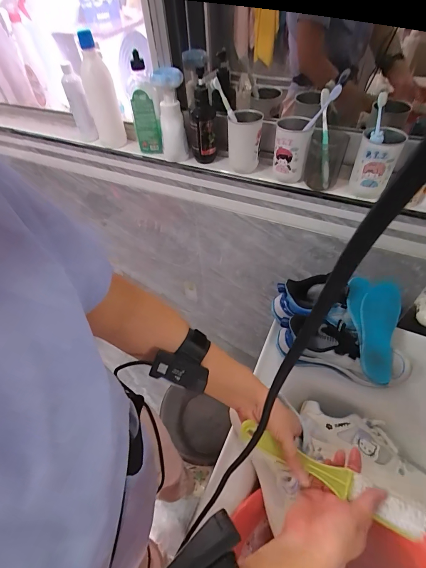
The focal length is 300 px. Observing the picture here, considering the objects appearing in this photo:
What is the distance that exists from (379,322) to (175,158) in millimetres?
617

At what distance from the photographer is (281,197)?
2.350 feet

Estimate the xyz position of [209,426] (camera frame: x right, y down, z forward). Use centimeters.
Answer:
(-1.7, 61.0, 127.9)

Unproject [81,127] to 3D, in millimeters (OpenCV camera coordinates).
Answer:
(-374, -446, 853)

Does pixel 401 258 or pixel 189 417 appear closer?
pixel 401 258

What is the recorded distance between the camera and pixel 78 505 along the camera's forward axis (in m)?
0.248

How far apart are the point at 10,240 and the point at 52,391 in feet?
0.381

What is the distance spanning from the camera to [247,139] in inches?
26.43

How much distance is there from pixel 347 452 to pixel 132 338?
0.323 metres

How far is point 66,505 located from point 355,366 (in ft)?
1.492

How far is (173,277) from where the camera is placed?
47.31 inches

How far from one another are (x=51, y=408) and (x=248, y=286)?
0.839 metres

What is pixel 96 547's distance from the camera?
27.0 centimetres

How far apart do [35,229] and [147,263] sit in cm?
99.8

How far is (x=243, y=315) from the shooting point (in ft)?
3.909

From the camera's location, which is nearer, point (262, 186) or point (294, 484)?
point (294, 484)

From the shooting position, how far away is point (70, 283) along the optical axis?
251mm

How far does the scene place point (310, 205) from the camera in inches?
27.63

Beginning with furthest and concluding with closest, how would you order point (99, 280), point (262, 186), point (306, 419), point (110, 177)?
point (110, 177)
point (262, 186)
point (306, 419)
point (99, 280)

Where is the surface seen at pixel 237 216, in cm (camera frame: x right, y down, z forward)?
(6.7, -18.4, 80.9)

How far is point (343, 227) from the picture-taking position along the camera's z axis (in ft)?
2.315

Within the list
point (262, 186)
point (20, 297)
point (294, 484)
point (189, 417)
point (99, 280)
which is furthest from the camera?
point (189, 417)

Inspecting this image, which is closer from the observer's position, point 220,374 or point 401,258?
point 220,374
